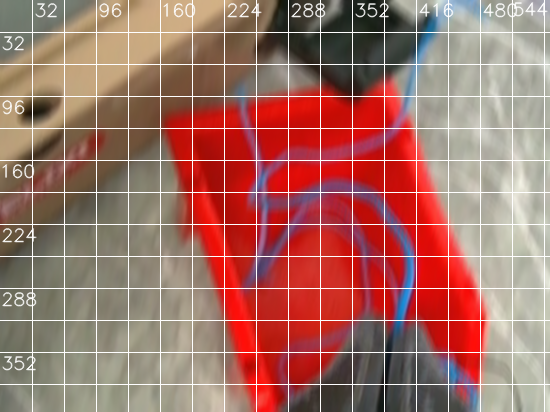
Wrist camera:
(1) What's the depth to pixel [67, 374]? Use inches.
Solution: around 15 in
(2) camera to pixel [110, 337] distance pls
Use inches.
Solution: around 16 in
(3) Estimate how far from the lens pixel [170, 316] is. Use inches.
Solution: around 16 in
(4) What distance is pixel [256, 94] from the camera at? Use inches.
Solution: around 18 in
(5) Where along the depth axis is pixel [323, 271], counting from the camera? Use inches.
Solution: around 17 in
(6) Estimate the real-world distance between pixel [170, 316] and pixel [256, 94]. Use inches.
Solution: around 6 in
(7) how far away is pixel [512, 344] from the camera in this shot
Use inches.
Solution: around 17 in
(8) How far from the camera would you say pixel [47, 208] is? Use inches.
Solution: around 15 in
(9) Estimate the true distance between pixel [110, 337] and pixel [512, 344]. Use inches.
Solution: around 9 in
